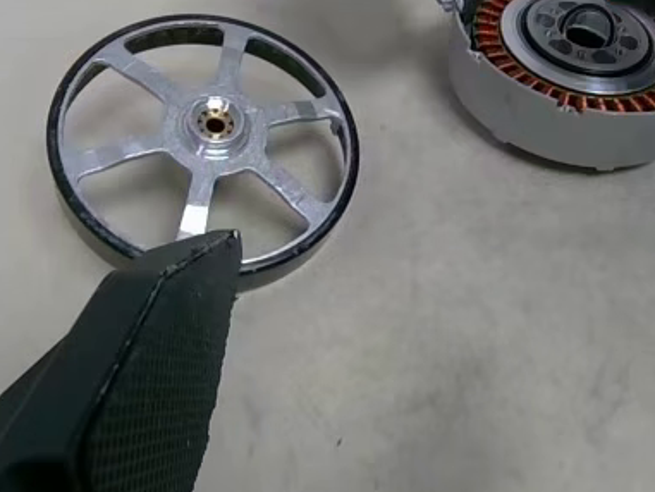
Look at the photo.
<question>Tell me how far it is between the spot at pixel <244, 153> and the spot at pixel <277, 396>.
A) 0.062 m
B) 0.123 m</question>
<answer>A) 0.062 m</answer>
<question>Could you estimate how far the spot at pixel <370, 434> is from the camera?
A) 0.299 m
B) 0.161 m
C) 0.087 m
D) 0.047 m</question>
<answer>B) 0.161 m</answer>
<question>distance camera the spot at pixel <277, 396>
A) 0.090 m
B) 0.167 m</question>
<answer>B) 0.167 m</answer>
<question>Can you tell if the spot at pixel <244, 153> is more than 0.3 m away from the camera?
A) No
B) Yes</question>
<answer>A) No</answer>
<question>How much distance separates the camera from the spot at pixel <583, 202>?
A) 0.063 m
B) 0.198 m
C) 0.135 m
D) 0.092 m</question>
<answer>B) 0.198 m</answer>
